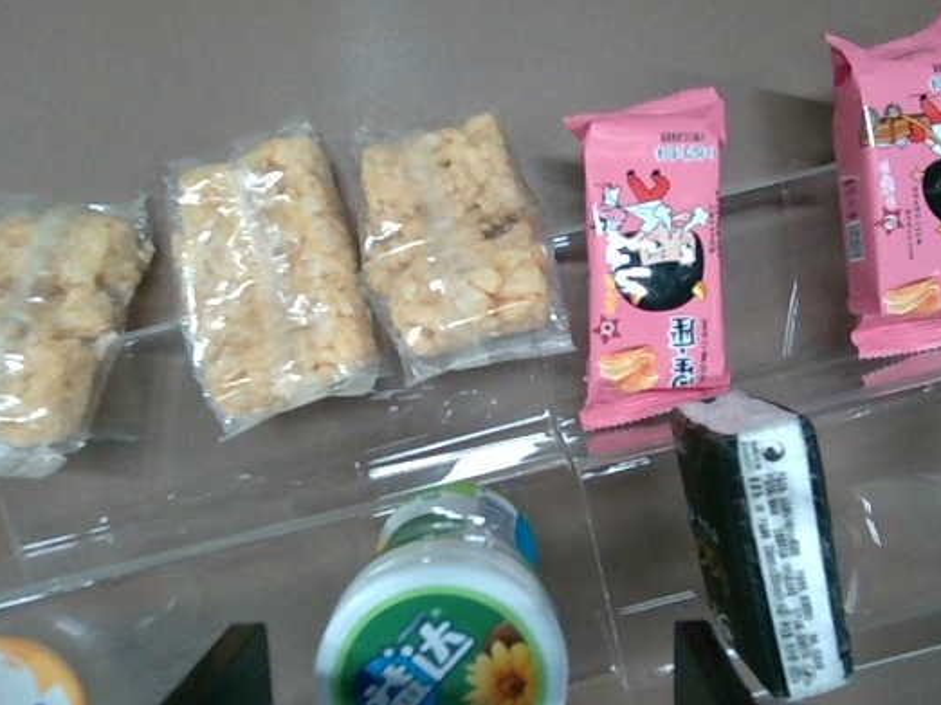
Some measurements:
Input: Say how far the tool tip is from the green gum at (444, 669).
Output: 0.5 inches
